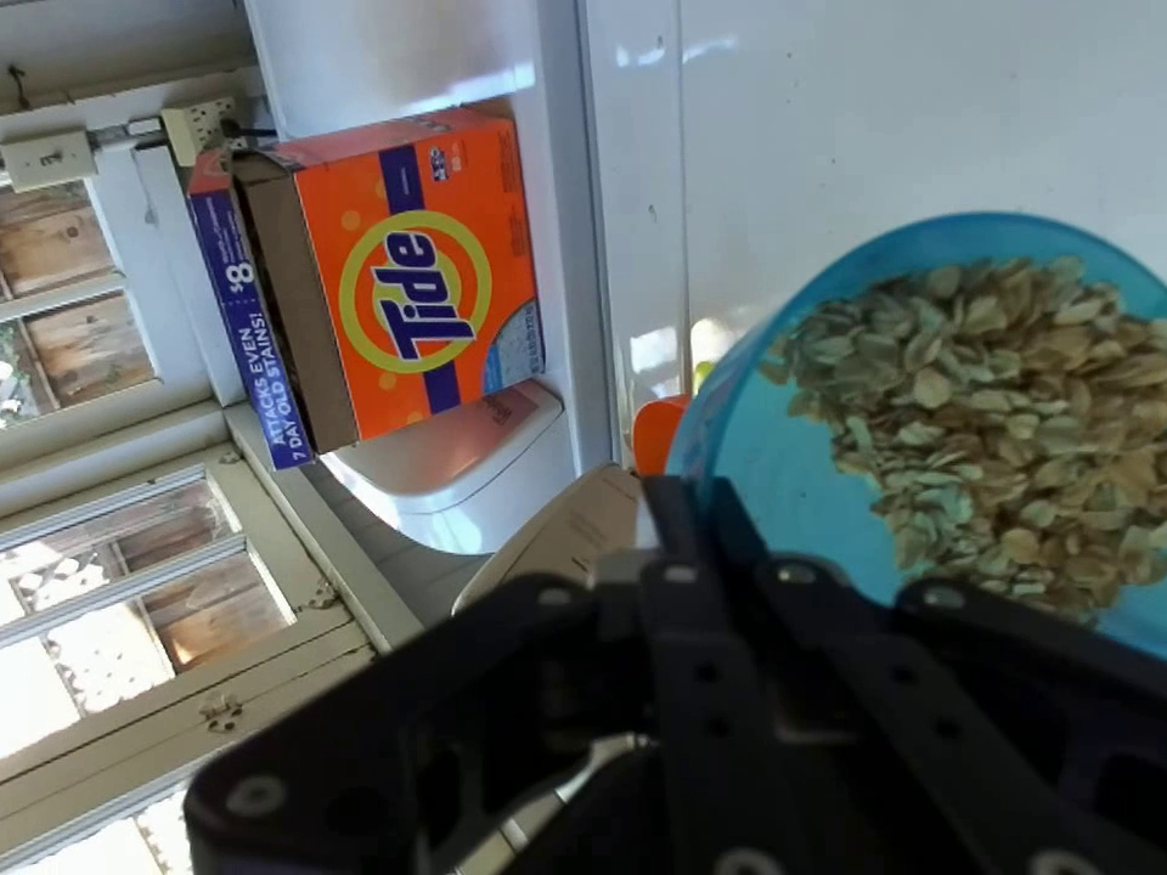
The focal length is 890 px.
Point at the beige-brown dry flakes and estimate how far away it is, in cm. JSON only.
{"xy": [1025, 438], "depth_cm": 17.7}
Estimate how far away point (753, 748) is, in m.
0.09
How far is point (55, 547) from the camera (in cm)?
137.0
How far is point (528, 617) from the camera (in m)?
0.12
